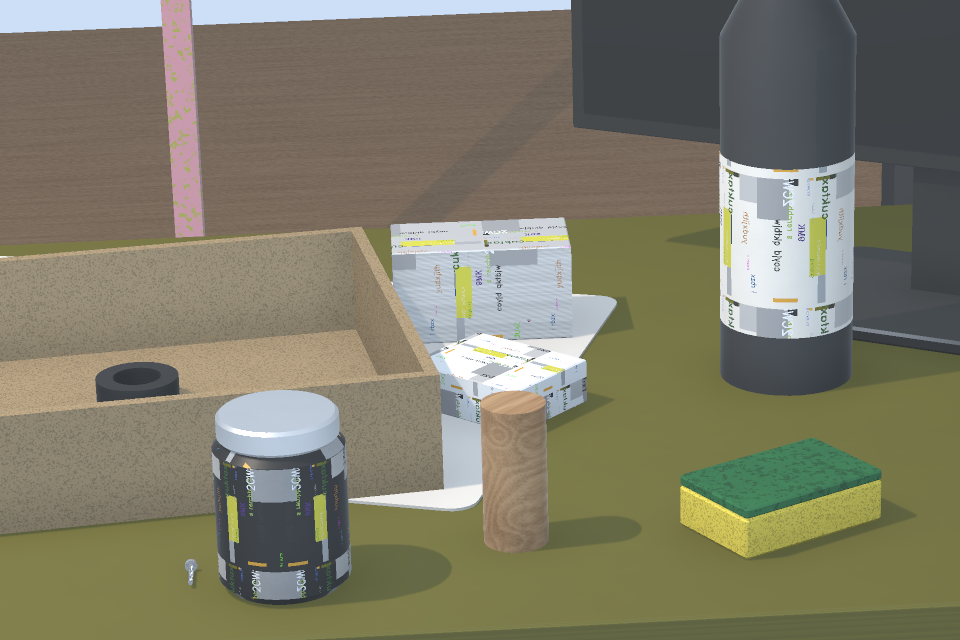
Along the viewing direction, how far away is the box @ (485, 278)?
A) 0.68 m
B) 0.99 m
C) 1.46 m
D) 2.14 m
D) 2.14 m

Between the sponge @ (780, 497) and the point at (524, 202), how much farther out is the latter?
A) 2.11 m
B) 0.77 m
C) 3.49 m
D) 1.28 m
C) 3.49 m

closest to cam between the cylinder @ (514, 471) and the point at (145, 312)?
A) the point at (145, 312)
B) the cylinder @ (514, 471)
B) the cylinder @ (514, 471)

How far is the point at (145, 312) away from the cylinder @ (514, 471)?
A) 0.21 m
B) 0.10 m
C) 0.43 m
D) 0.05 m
C) 0.43 m

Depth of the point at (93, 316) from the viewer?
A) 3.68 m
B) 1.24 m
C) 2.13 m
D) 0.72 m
C) 2.13 m

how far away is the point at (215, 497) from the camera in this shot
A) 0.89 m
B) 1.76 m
B) 1.76 m

